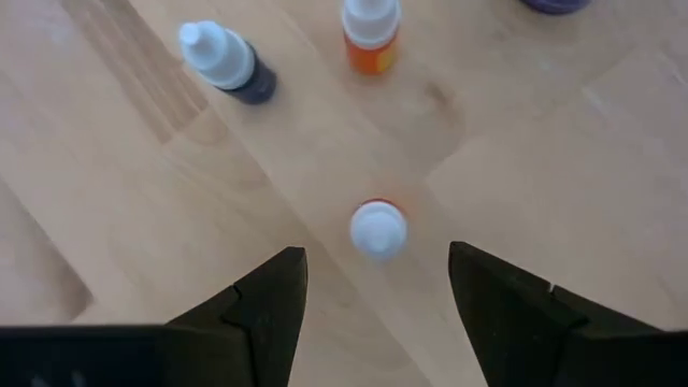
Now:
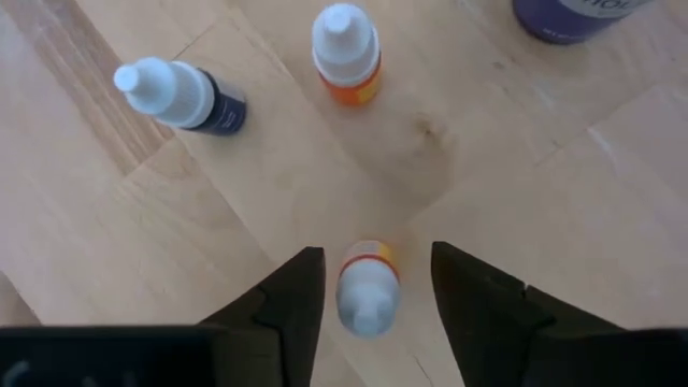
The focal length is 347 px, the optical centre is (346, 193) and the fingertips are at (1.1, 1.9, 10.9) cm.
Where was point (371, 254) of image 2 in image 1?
[385, 199]
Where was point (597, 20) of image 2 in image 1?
out of view
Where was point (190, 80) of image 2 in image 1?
[237, 42]
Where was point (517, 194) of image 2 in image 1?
[520, 149]
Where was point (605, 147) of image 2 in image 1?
[599, 106]
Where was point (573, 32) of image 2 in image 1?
[565, 1]
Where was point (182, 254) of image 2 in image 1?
[216, 216]
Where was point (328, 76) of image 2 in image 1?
[354, 37]
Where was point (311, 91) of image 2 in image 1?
[332, 64]
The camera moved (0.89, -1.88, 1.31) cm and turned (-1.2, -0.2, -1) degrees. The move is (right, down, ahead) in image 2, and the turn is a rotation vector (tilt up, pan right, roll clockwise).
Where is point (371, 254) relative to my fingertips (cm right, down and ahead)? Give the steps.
Same point in image 1: (385, 199)
Lens distortion: small
Without the rotation = (385, 199) rotated by (1.2, 0.2, 1) degrees = (386, 192)
Parallax in y = 192 - 254 = -62 px
Pixels from centre = 192 - 193 = -1 px
Depth = (focal length * move down - pixels from centre * move ahead) / parallax = (347 * (-1.88) - (-1) * 1.31) / (-62) = (-652.36 - (-1.31)) / (-62) = -651.05 / (-62) = 10.5 cm
Right of the camera = (x - centre x) * depth / focal length = (371 - 346) * 10.5 / 347 = 0.8 cm
Down from the camera = (y - centre y) * depth / focal length = (254 - 193) * 10.5 / 347 = 1.8 cm
Offset = (right, down, depth) - fingertips = (0.8, 1.8, 10.5) - (1.1, 1.9, 10.9) = (-0.3, -0.1, -0.4) cm
Would the fingertips close on that exact spot? yes
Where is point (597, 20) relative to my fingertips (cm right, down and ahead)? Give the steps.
Same point in image 1: out of view, so can't triangulate
Estimated depth ≈ 9.6 cm
Right of the camera ≈ 7.1 cm
Down from the camera ≈ -4.9 cm
Offset = (right, down, depth) - fingertips = (7.1, -4.9, 9.6) - (1.1, 1.9, 10.9) = (6.0, -6.8, -1.3) cm
Would the fingertips close on that exact spot? no
